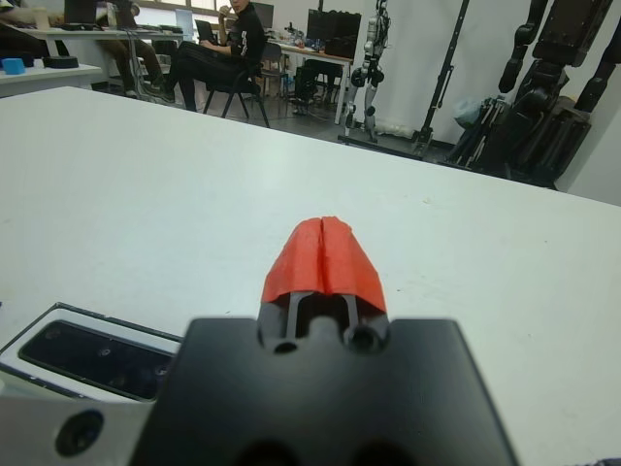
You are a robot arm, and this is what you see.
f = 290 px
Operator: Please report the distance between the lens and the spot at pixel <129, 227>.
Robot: about 0.29 meters
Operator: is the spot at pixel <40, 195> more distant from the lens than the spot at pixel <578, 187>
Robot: no
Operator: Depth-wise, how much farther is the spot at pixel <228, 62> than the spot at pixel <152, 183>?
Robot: about 2.37 meters
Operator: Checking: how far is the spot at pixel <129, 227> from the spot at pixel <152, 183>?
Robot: about 0.11 meters
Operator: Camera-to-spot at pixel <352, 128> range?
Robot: about 3.34 meters
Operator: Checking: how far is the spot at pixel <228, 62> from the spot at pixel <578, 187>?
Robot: about 3.24 meters
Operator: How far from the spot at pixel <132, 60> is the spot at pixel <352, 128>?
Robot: about 2.47 meters
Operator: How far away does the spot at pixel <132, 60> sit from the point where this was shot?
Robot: about 3.04 meters
